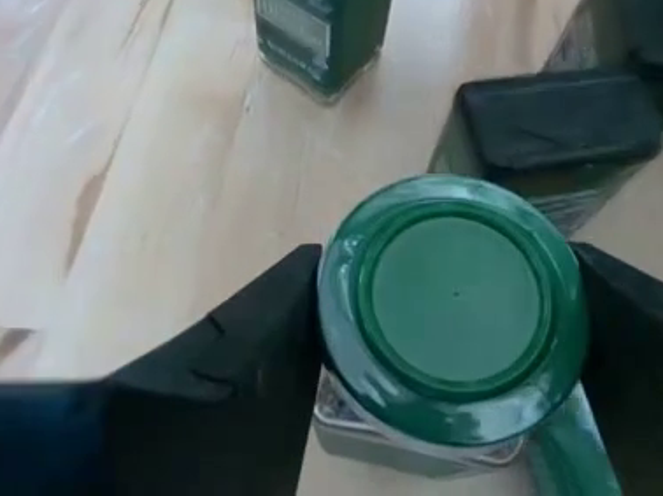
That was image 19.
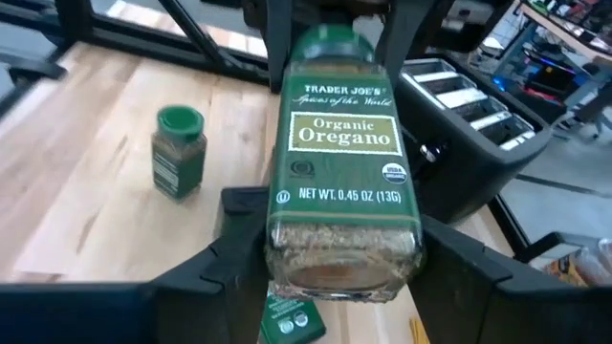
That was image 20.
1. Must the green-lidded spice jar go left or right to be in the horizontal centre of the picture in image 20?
right
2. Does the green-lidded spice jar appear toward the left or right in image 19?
right
